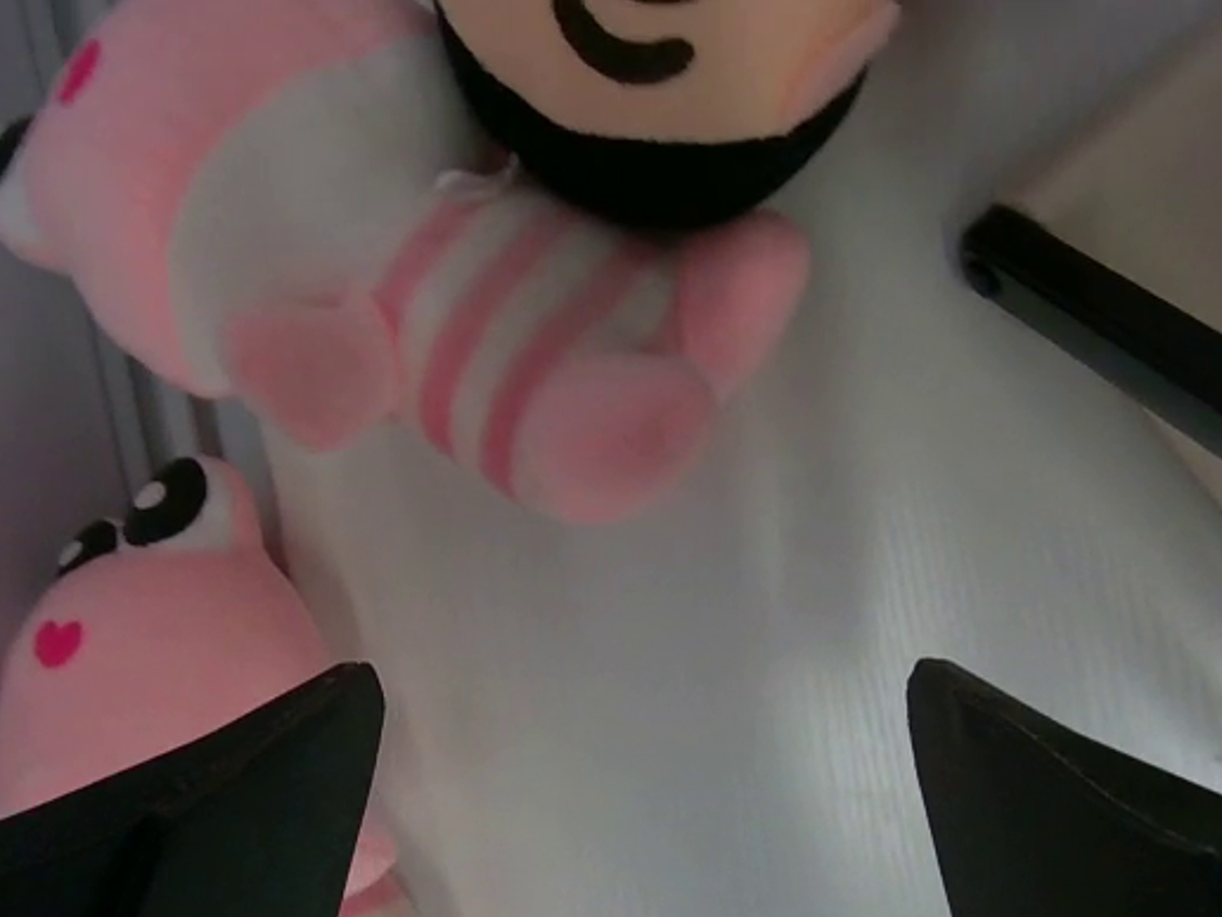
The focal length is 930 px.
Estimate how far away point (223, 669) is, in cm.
23.3
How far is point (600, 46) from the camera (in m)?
0.19
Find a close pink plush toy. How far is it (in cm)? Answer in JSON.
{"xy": [268, 190], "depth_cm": 20.1}
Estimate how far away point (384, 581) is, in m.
0.28
